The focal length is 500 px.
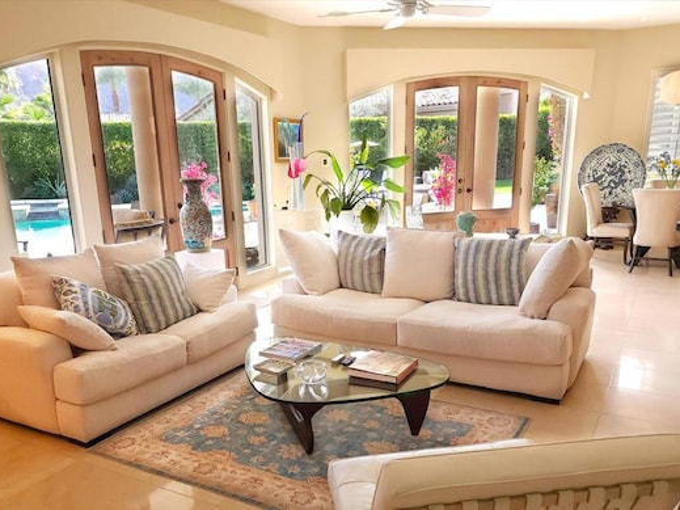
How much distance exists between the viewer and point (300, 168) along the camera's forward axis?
581 cm

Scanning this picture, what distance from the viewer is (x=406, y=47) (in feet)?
21.9

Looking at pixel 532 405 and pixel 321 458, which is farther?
pixel 532 405

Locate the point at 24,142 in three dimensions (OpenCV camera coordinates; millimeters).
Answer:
(-2385, -851, 3722)

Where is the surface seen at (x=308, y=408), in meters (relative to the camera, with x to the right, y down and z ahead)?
(-0.15, 0.73, 2.39)

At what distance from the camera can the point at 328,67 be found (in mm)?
6393

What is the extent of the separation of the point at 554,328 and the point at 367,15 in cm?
443

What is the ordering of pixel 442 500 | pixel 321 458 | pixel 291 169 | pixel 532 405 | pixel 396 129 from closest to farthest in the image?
1. pixel 442 500
2. pixel 321 458
3. pixel 532 405
4. pixel 291 169
5. pixel 396 129

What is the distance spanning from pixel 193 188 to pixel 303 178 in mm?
1946

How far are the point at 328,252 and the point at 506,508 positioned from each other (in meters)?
3.07

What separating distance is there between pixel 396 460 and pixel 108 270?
2803 mm

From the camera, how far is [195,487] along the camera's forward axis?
7.63 feet

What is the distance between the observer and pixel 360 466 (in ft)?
5.64

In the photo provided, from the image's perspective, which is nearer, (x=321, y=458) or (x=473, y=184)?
(x=321, y=458)

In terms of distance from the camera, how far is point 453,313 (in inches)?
129

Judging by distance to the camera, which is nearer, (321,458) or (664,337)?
(321,458)

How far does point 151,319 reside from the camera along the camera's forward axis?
3225 millimetres

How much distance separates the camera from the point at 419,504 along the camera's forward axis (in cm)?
101

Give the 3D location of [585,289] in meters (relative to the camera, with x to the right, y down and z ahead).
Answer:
(1.61, 0.22, 3.35)

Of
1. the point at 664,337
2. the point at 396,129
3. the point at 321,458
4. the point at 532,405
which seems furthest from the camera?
the point at 396,129

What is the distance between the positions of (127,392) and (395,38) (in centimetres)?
562

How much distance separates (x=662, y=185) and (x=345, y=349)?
19.8ft

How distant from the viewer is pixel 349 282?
13.1 feet
